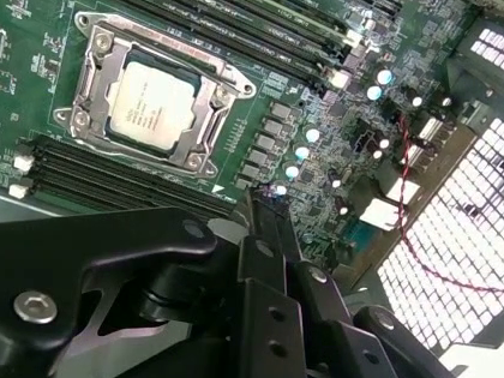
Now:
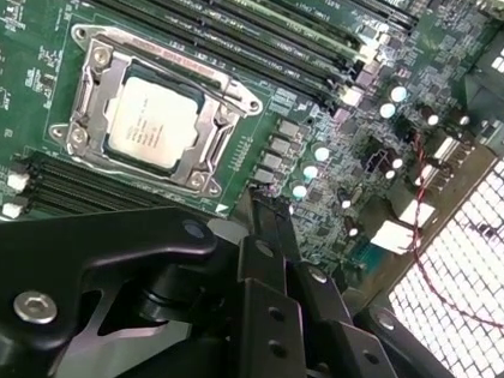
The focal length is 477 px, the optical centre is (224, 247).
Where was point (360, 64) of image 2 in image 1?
[348, 48]
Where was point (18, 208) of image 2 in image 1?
[24, 189]
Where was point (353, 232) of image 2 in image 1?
[343, 211]
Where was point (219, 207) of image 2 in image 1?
[215, 187]
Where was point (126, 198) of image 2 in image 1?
[126, 179]
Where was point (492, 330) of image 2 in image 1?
[471, 294]
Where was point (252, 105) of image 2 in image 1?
[246, 88]
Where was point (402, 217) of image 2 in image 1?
[389, 195]
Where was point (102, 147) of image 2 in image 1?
[104, 129]
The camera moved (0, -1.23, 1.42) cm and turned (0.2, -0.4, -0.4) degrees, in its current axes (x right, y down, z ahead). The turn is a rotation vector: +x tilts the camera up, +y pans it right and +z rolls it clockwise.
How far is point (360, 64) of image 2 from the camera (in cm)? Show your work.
Same point in image 1: (348, 48)
Lens distortion: small
With the camera's turn undone = (348, 48) rotated by (-0.2, 0.4, 0.4) degrees = (353, 50)
Disparity in y = 50 - 64 = -14 px
Pixels from centre = 50 - 247 = -197 px
Depth = (focal length * move down - pixels from centre * move ahead) / disparity = (477 * (-1.23) - (-197) * 1.42) / (-14) = (-586.71 - (-279.74)) / (-14) = -306.97 / (-14) = 21.9 cm
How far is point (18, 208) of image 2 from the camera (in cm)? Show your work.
Same point in image 1: (24, 189)
Lens distortion: small
With the camera's turn undone = (24, 189) rotated by (-0.2, 0.4, 0.4) degrees = (28, 189)
Disparity in y = 189 - 208 = -19 px
Pixels from centre = 189 - 247 = -58 px
Depth = (focal length * move down - pixels from centre * move ahead) / disparity = (477 * (-1.23) - (-58) * 1.42) / (-19) = (-586.71 - (-82.36)) / (-19) = -504.35 / (-19) = 26.5 cm
